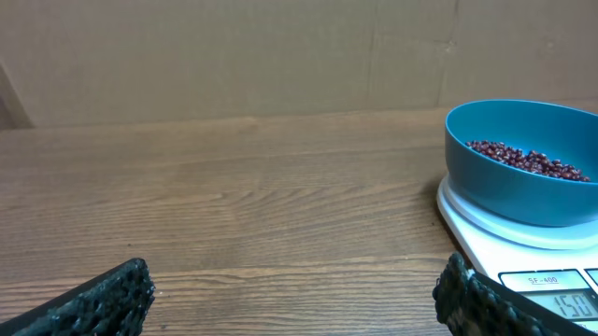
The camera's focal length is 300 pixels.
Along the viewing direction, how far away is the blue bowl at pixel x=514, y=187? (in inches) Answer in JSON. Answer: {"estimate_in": 9.6}
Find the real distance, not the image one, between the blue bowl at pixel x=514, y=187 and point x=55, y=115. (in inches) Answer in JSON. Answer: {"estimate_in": 29.2}
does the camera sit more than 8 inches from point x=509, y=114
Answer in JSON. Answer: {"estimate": true}
